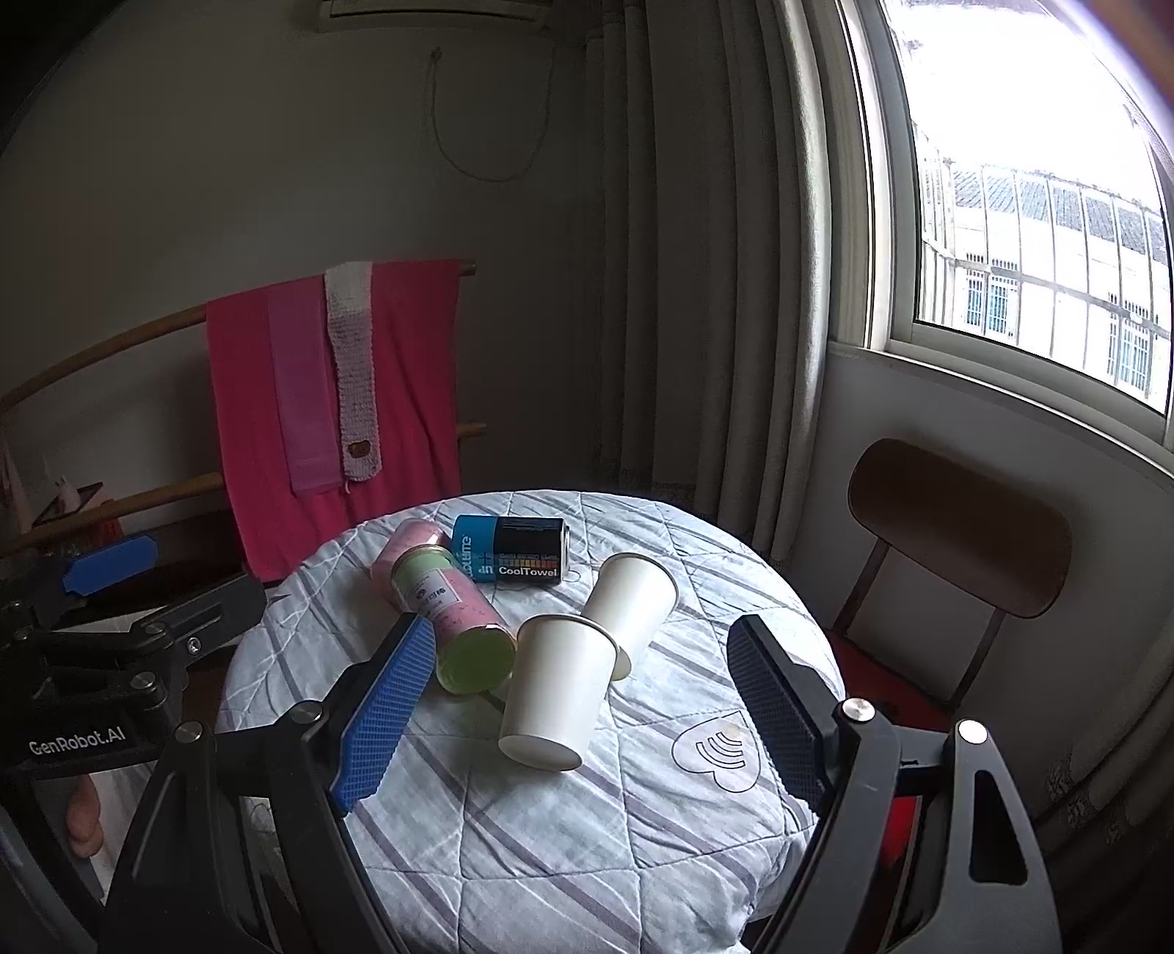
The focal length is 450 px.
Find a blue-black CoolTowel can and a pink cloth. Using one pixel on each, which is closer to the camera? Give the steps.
Blue-black CoolTowel can: pixel (491, 548), depth ~ 40.6 cm
Pink cloth: pixel (283, 528), depth ~ 100.9 cm
Comparison: 40.6 < 100.9
Closer: blue-black CoolTowel can
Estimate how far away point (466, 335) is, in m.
1.352
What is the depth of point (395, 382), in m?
1.055
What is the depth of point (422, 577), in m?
0.337
